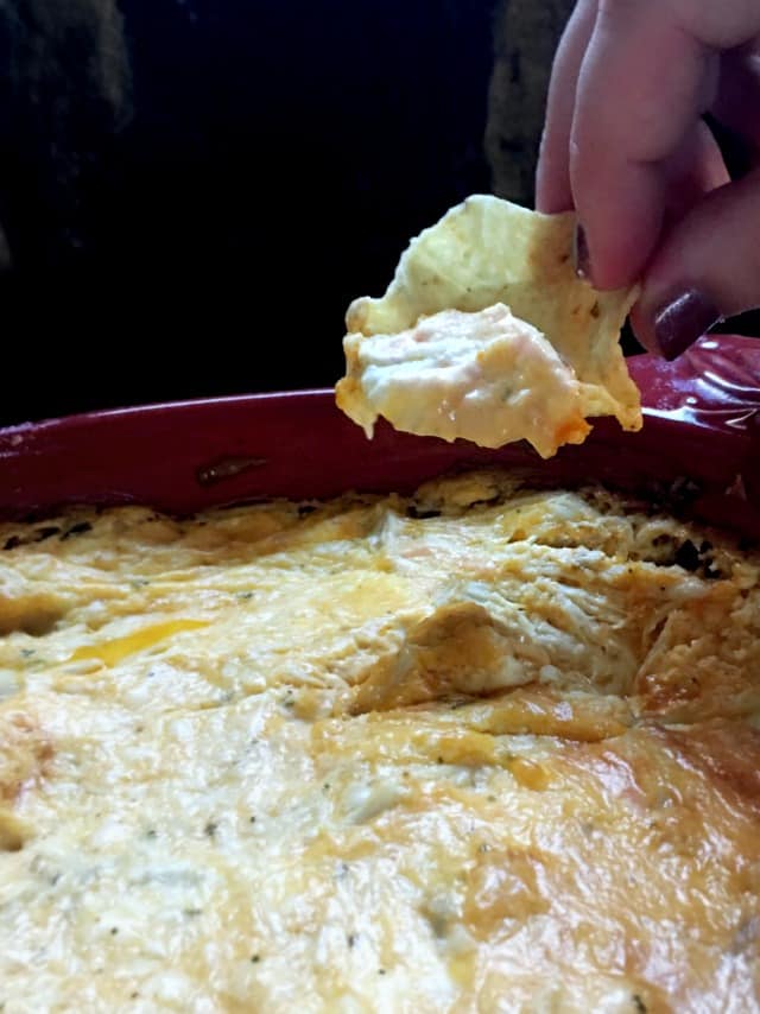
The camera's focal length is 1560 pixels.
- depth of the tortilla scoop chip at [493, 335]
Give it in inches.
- 9.9 inches
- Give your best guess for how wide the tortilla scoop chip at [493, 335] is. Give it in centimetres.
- 4.6 centimetres
